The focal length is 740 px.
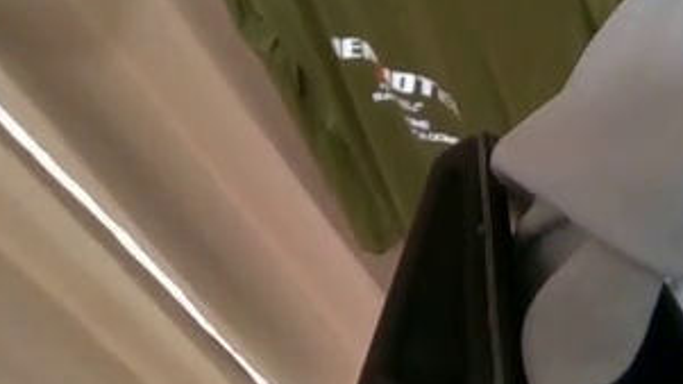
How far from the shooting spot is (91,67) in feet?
2.672

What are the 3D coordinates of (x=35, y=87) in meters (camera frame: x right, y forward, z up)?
(-0.306, 0.802, 0.106)

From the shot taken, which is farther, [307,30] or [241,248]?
[241,248]

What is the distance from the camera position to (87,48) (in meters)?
0.802

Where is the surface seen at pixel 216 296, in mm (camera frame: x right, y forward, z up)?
(-164, 1026, -141)

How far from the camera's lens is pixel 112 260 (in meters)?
0.940

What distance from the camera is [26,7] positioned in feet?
2.493

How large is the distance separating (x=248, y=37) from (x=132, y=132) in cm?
26.3

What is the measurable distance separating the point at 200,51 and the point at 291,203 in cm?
24.1

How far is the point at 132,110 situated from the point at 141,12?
0.377 ft

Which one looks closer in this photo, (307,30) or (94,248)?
(307,30)

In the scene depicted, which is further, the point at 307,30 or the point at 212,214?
the point at 212,214

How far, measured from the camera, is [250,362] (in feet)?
3.651

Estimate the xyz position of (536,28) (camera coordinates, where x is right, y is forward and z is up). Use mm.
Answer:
(132, 484, 111)

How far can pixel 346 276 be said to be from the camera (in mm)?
1083

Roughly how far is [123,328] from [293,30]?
1.798 ft

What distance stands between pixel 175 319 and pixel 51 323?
0.485 feet

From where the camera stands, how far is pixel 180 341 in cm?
104.3

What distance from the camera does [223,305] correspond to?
1.036 meters

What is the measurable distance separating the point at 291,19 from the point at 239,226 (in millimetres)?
421

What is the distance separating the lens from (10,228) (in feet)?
2.894
